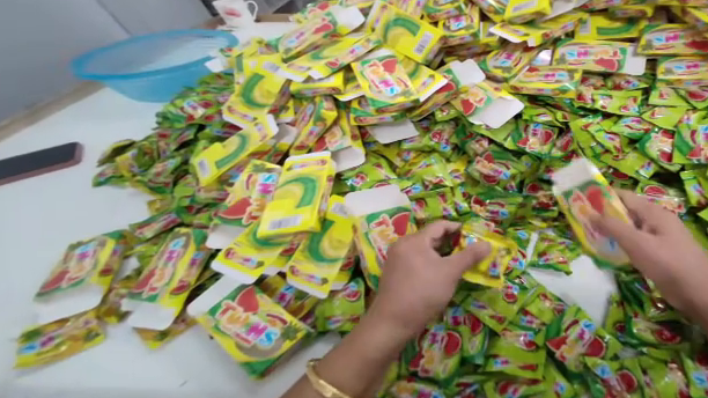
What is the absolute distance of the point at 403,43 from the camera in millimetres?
418

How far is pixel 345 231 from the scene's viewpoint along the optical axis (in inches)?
15.97

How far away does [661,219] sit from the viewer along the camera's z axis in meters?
0.229

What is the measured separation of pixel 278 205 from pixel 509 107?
0.938 feet

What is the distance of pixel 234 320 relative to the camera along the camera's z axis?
0.438 meters

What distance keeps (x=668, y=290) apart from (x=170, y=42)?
1.255 metres

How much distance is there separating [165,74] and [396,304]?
79.7 cm

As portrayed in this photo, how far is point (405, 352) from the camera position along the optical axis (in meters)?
0.381

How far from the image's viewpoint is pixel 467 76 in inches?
16.08

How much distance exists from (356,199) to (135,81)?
72.8 centimetres

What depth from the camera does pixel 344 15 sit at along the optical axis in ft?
1.446

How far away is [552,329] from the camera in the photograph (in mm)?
339

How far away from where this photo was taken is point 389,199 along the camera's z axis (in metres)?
0.382

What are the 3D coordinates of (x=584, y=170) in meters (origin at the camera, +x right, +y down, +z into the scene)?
(0.196, -0.027, 0.277)

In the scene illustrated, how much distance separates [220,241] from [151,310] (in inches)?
4.34

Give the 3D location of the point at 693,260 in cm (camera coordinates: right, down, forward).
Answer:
(22.4, 6.2, 20.2)

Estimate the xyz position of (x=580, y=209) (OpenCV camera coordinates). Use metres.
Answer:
(0.196, 0.018, 0.291)
